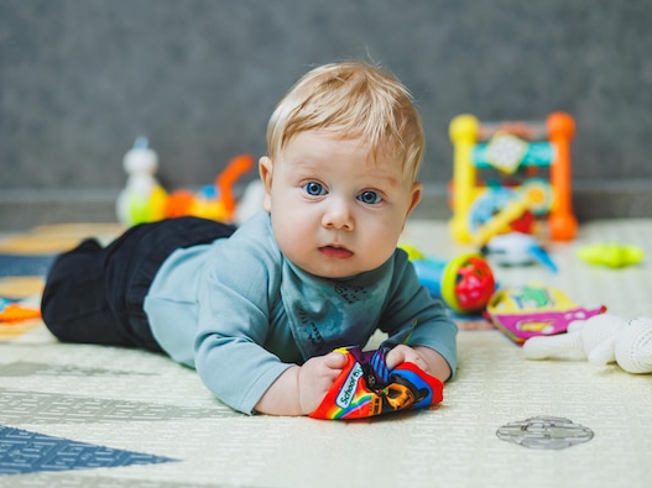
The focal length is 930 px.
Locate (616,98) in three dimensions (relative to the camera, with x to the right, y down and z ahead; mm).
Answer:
(648, -325, 2059)

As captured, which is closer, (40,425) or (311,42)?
(40,425)

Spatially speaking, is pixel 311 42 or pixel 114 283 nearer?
pixel 114 283

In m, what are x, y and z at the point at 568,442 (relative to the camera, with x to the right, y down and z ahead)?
(0.23, 0.19, 0.88)

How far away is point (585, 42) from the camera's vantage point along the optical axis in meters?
2.04

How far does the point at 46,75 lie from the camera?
2207 millimetres

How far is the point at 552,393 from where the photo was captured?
3.34ft

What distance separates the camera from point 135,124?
2212 millimetres

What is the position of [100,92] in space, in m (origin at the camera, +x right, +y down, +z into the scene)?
(-0.53, -0.36, 2.21)

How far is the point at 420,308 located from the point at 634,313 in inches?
15.8

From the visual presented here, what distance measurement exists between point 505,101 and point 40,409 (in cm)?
139

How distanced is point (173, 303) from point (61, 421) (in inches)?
8.9

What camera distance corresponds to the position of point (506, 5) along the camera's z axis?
2052mm

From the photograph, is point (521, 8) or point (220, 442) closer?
point (220, 442)

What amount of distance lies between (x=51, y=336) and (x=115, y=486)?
55 centimetres

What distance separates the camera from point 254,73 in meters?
2.15

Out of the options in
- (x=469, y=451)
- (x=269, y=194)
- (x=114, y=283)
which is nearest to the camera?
(x=469, y=451)

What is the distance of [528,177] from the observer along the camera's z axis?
2.11m

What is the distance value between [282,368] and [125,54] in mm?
1407

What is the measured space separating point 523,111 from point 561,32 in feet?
0.62

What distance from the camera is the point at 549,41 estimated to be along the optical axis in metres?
2.05

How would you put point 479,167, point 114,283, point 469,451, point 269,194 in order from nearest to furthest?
point 469,451, point 269,194, point 114,283, point 479,167

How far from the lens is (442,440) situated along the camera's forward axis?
2.94 ft
